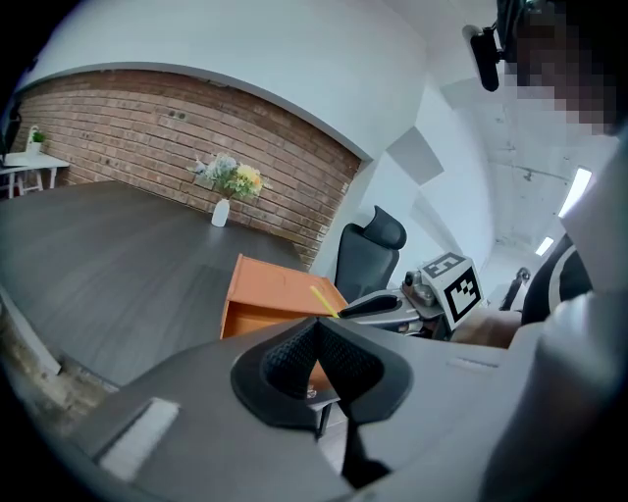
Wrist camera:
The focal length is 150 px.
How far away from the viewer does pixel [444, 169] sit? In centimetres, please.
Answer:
68.1 centimetres
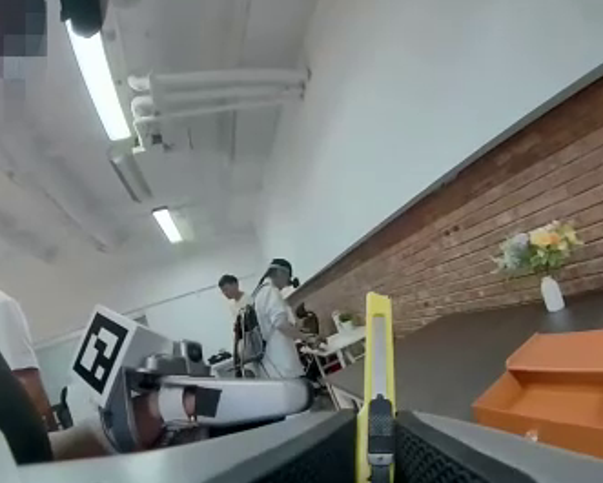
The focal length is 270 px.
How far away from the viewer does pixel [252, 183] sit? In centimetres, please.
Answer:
413.0 centimetres
